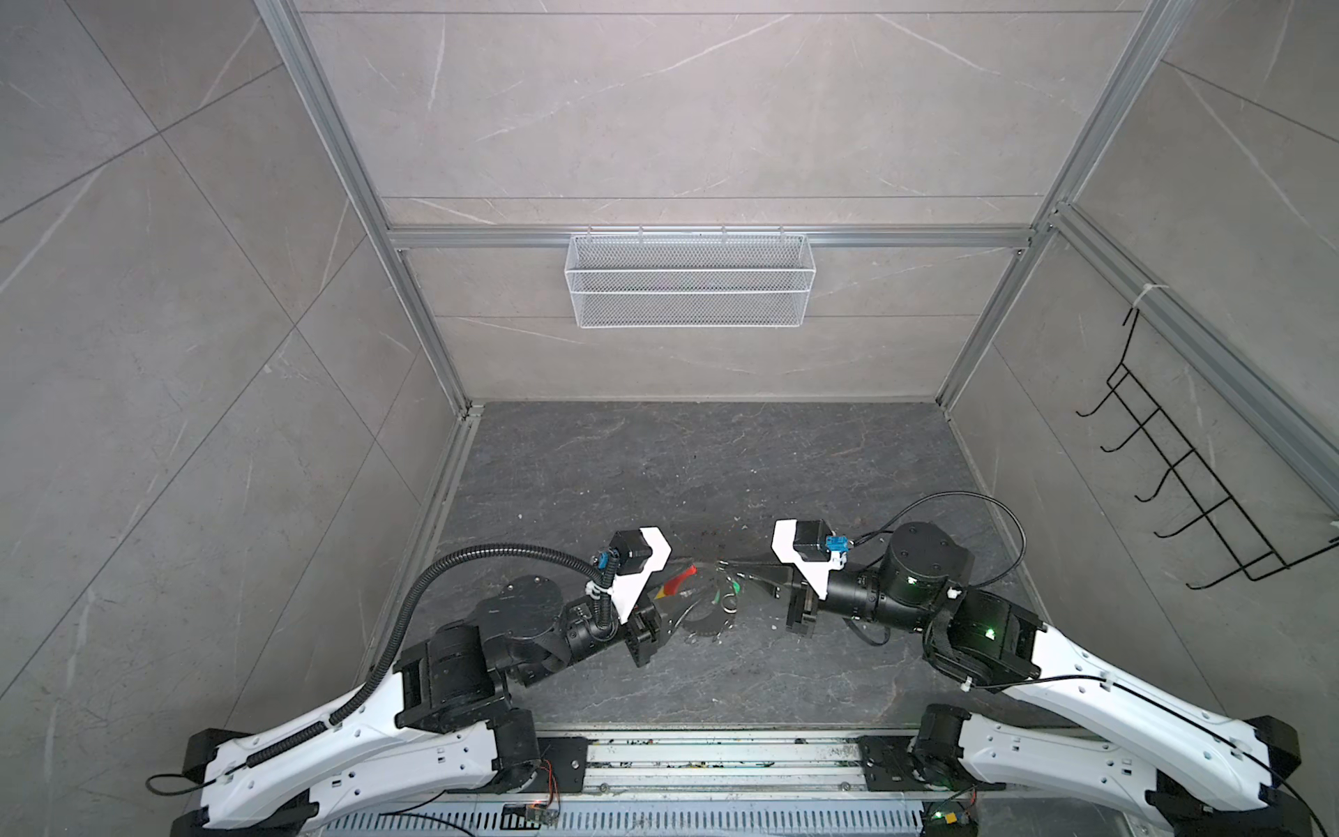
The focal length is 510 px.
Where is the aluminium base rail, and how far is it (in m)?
(619, 762), 0.765 m
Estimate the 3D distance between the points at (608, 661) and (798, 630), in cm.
43.9
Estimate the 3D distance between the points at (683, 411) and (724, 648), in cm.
55.4
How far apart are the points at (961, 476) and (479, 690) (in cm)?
103.0
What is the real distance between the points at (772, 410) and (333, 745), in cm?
100.0
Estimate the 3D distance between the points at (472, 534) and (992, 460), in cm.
110.5
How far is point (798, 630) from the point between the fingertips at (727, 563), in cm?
10.0
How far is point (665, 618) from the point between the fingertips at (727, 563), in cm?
10.6
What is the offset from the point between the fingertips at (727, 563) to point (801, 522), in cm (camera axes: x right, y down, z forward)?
6.0, -6.0, -9.6
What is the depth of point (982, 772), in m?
0.614
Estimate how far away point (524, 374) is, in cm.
120.4
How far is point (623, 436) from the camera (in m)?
1.169
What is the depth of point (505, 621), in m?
0.408
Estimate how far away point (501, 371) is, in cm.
119.9
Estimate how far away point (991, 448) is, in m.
1.106
